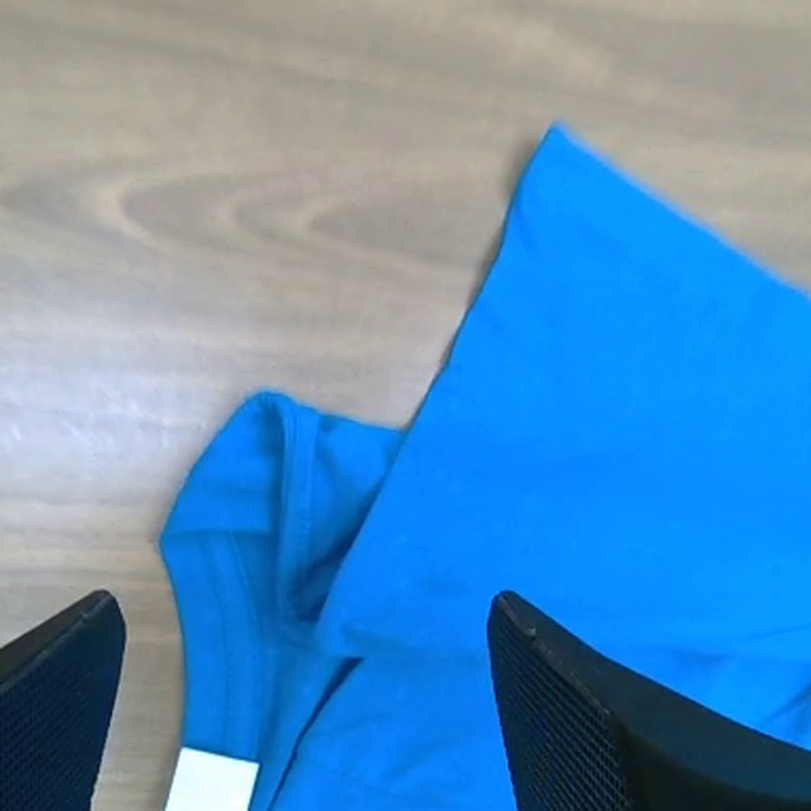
Which way should I slide the picture under the crop box to centre the white label at (214, 784), left or right?
right
Suppose a camera move to centre the white label at (214, 784) is too large. Which side of centre will the white label at (214, 784) end up on, left or right?
right
